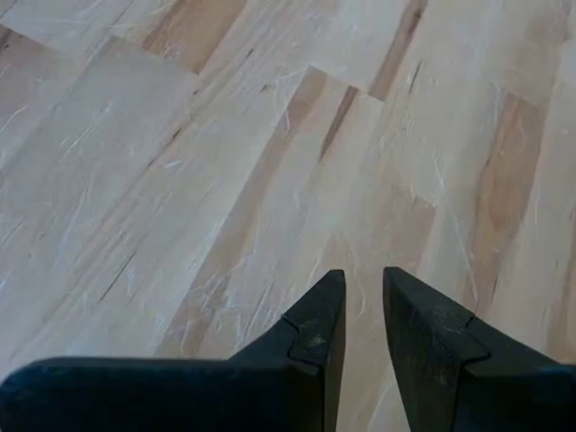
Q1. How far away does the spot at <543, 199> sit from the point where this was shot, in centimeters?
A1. The camera is 19.4 cm from the spot at <543, 199>.

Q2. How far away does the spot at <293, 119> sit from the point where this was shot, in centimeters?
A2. The camera is 18.9 cm from the spot at <293, 119>.

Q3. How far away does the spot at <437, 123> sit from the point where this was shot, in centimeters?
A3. The camera is 19.9 cm from the spot at <437, 123>.

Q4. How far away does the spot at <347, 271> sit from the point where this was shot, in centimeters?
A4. The camera is 16.9 cm from the spot at <347, 271>.

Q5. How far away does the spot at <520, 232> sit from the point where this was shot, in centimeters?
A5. The camera is 18.7 cm from the spot at <520, 232>.

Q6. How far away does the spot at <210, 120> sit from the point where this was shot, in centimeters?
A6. The camera is 18.3 cm from the spot at <210, 120>.

